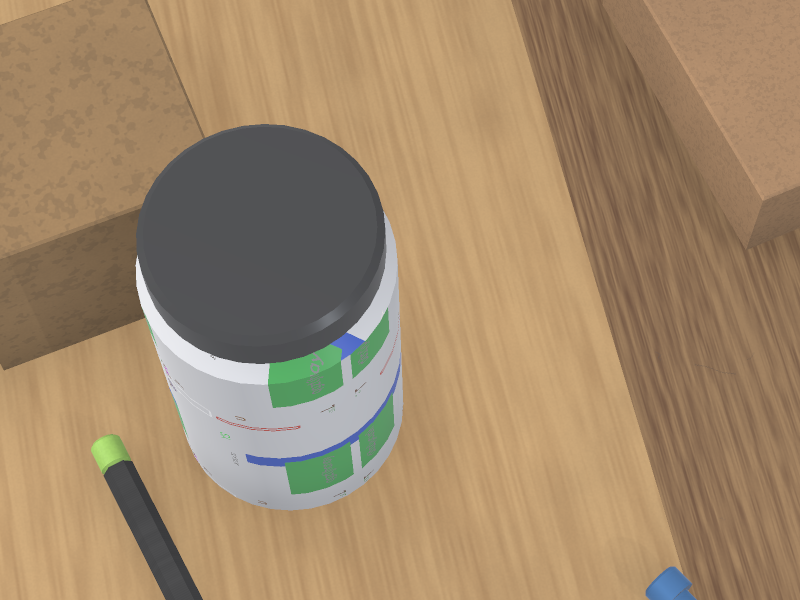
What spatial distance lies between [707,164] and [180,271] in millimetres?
215

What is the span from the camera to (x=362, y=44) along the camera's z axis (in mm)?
634

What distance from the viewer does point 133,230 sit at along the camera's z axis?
1.769ft

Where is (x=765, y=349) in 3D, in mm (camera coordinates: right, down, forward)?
(116, 16, 585)

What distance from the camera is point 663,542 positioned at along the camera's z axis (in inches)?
21.94

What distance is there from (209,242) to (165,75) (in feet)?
0.339

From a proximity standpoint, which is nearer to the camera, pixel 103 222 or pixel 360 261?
pixel 360 261

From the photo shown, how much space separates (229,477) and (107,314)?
73 mm

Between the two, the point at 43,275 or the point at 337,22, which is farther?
the point at 337,22

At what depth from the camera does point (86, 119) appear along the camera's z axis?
542 millimetres

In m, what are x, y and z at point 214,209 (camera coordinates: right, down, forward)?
(-0.047, -0.023, 0.465)

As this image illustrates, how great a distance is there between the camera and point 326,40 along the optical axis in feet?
2.083

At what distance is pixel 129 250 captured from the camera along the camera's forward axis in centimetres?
54.9

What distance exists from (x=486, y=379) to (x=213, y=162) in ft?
0.479

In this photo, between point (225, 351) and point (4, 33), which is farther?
point (4, 33)

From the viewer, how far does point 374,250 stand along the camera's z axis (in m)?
0.460

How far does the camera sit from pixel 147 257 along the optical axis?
0.460 meters

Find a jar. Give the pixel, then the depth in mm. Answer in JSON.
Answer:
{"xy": [275, 313], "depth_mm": 453}
